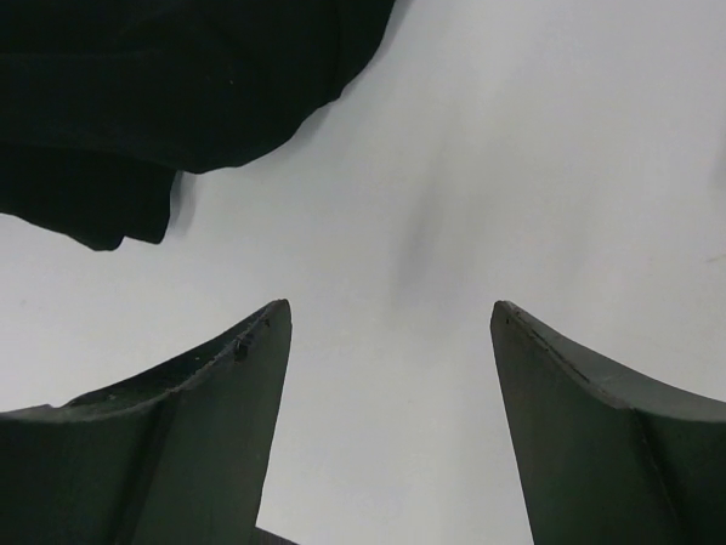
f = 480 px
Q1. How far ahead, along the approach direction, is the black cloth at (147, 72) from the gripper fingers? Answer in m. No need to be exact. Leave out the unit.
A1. 0.17

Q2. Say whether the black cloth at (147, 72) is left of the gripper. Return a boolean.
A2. true

